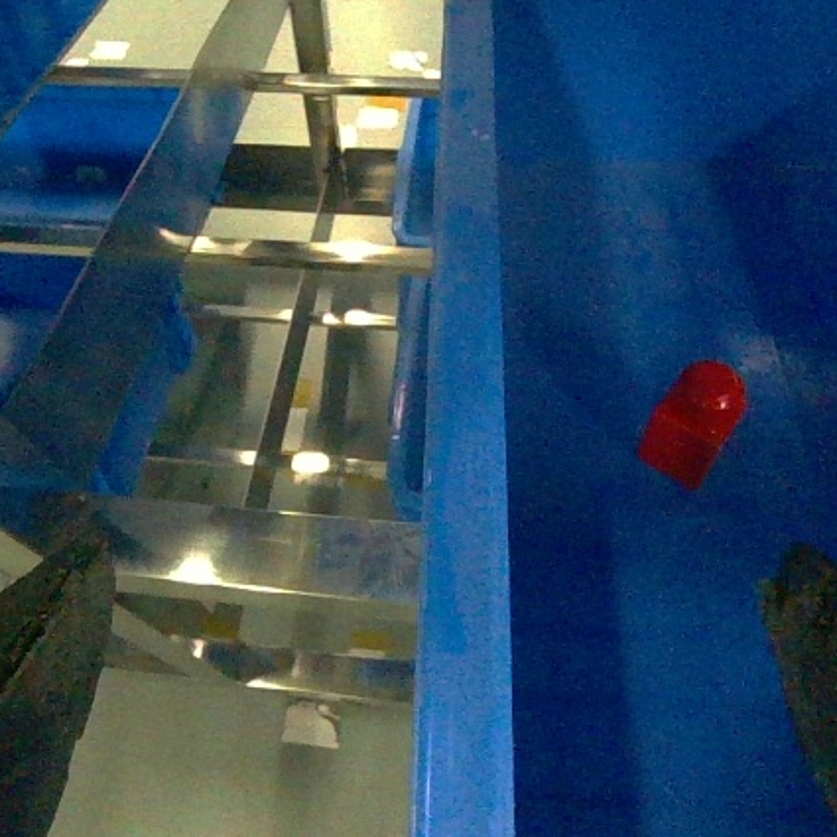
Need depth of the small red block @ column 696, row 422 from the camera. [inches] 13.1 inches.
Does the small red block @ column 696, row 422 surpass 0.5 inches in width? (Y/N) Y.
